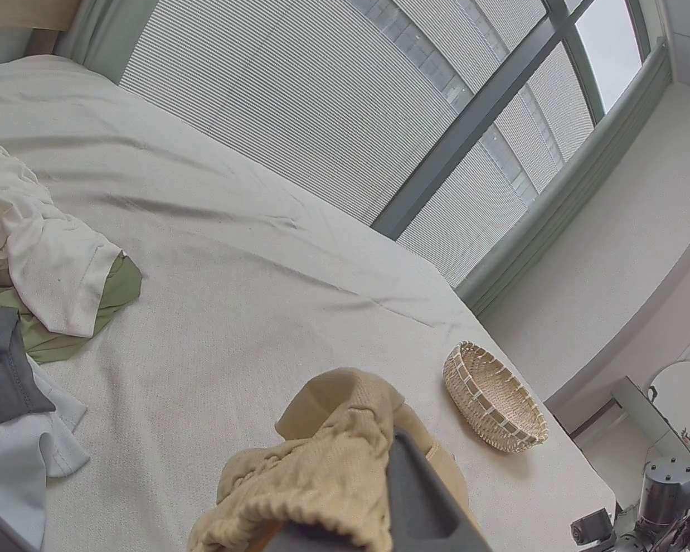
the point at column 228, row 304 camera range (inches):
15
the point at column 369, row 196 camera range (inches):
56
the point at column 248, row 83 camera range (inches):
37
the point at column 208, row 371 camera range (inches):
11
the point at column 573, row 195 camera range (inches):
61
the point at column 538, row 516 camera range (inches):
14
